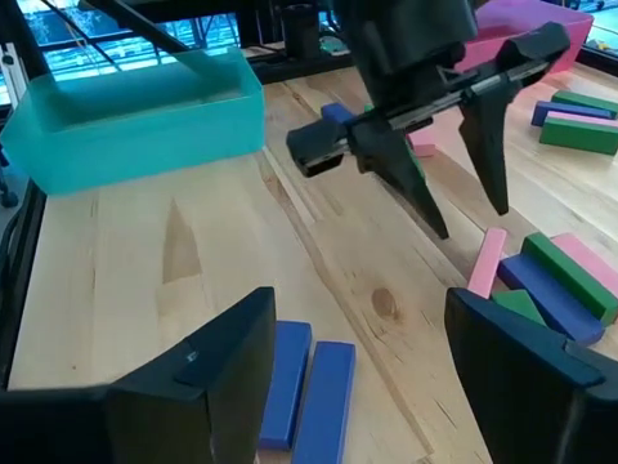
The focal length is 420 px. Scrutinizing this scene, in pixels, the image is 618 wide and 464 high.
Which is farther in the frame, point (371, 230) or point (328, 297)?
point (371, 230)

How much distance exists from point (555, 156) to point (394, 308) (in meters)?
0.267

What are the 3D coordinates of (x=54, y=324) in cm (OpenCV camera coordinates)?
(-18.4, 6.7, 31.1)

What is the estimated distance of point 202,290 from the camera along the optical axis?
0.322 metres

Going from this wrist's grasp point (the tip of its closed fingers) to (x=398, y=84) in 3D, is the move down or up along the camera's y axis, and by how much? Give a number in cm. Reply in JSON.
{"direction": "up", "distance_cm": 10.9}

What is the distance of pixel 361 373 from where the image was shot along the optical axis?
0.257 metres

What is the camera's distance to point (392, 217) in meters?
0.367

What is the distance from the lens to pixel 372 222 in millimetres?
364

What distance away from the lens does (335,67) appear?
0.647 m

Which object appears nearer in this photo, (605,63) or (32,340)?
(32,340)

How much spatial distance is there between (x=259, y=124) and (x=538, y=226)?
293 millimetres

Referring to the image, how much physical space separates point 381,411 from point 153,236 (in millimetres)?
248

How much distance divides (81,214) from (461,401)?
1.218 ft

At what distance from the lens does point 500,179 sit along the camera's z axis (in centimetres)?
25.2

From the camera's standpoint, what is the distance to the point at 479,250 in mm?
305

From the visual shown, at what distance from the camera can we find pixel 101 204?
423 mm

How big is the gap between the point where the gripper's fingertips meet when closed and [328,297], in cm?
19.9

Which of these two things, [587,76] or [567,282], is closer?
[567,282]

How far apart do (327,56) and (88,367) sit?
0.539 metres

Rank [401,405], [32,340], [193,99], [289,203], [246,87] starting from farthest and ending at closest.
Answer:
[193,99] > [246,87] > [289,203] > [32,340] > [401,405]

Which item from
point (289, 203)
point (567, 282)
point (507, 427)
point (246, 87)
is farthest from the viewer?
point (246, 87)

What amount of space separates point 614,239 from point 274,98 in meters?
0.436

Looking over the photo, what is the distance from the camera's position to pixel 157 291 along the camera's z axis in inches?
12.82

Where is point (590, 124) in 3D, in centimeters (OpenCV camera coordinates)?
(28.8, -11.0, 41.0)

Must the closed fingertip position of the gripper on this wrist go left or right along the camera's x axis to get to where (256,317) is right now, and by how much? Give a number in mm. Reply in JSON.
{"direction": "left", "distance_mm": 27}

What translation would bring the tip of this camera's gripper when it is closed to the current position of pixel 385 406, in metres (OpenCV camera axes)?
(0.028, 0.082, 0.130)

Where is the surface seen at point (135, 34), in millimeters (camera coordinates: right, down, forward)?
(-218, -249, 537)
